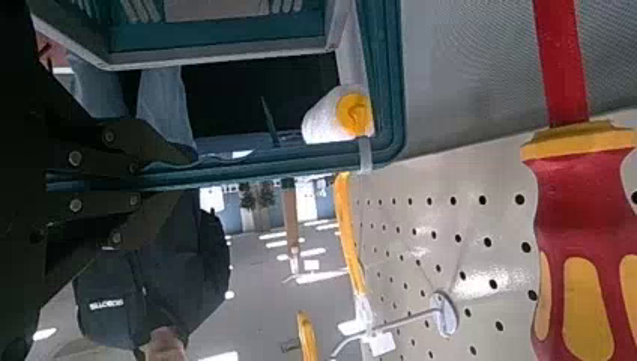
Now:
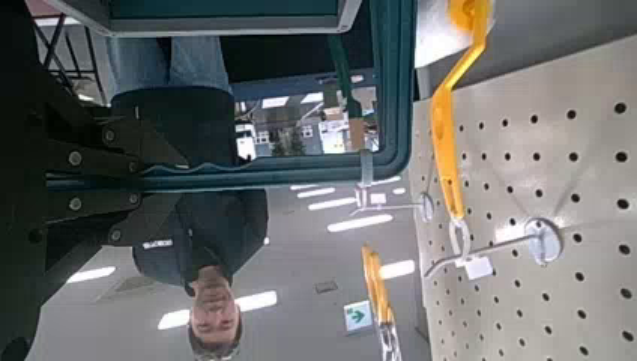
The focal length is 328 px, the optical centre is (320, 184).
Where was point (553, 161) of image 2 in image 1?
[448, 240]
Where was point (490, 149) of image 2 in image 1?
[401, 224]
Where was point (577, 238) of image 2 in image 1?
[467, 313]
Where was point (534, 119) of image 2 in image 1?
[429, 201]
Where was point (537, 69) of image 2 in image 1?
[427, 158]
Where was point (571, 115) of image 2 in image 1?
[454, 200]
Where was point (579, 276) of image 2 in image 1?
[472, 349]
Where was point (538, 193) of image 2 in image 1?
[438, 268]
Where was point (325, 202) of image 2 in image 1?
hidden
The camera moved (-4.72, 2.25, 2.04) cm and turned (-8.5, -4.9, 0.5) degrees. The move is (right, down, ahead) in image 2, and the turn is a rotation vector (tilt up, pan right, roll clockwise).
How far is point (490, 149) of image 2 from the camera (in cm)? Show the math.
Same point in image 1: (401, 224)
Lens distortion: small
Without the rotation = (401, 224) rotated by (8.5, 4.9, -0.5) degrees = (431, 175)
Shift in x = 431 - 490 = -59 px
Pixels from centre = 431 - 320 = 111 px
Depth = (focal length × move right - pixels from centre × move ahead) / shift = (328 × (-4.72) - 111 × 2.04) / (-59) = (-1548.16 - 226.44) / (-59) = -1774.6 / (-59) = 30.1 cm
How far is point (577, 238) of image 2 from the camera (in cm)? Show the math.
Same point in image 1: (467, 313)
Lens distortion: small
Without the rotation = (467, 313) rotated by (8.5, 4.9, -0.5) degrees = (495, 262)
Shift in x = 495 - 577 = -82 px
Pixels from centre = 495 - 320 = 175 px
Depth = (focal length × move right - pixels from centre × move ahead) / shift = (328 × (-4.72) - 175 × 2.04) / (-82) = (-1548.16 - 357) / (-82) = -1905.16 / (-82) = 23.2 cm
